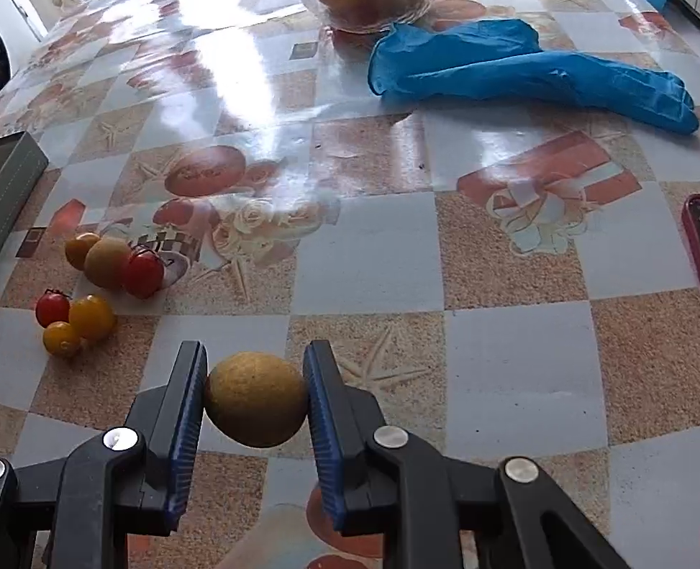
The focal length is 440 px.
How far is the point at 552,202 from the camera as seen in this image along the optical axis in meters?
0.199

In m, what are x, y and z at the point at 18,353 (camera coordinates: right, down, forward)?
(-0.182, 0.044, 0.195)

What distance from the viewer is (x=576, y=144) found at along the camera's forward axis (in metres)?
0.215

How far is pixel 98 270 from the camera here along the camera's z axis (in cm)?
19.7

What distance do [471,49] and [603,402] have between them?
21.5 cm

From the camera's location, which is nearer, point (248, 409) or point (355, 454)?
point (355, 454)

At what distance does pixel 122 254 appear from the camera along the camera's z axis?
20.1 centimetres

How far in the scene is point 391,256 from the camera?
0.650ft

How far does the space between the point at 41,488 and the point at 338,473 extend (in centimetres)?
5.6

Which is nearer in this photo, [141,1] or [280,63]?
[280,63]

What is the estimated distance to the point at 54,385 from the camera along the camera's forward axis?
0.601 feet

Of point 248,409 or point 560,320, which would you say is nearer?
point 248,409

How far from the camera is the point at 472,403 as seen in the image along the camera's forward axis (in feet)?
0.525

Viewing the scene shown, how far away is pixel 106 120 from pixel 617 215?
364mm

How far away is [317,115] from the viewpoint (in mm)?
257

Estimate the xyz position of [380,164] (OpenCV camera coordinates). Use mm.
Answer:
(17, -62, 228)

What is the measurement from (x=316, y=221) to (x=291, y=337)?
0.061 m
